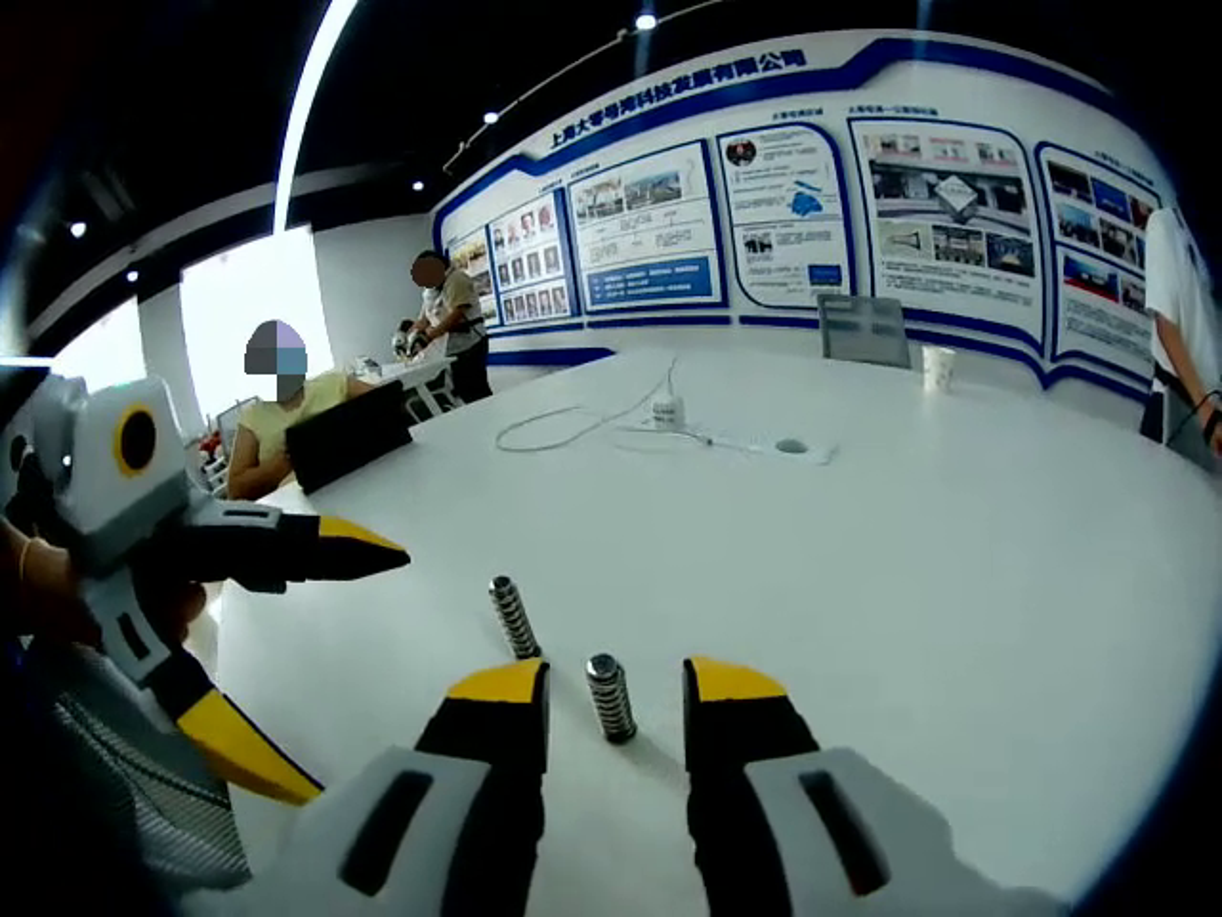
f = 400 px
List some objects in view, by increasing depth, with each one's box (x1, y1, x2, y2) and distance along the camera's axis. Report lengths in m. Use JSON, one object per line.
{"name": "metal spring", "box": [586, 653, 638, 743], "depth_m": 0.140}
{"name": "metal spring", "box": [489, 575, 542, 659], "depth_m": 0.192}
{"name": "white power adapter", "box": [651, 394, 685, 432], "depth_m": 0.509}
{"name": "white power strip", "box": [495, 355, 836, 464], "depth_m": 0.510}
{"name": "white paper cup", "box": [922, 346, 955, 392], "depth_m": 0.548}
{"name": "black laptop", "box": [286, 380, 411, 493], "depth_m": 0.552}
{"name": "gray mesh chair", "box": [817, 294, 913, 369], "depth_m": 1.456}

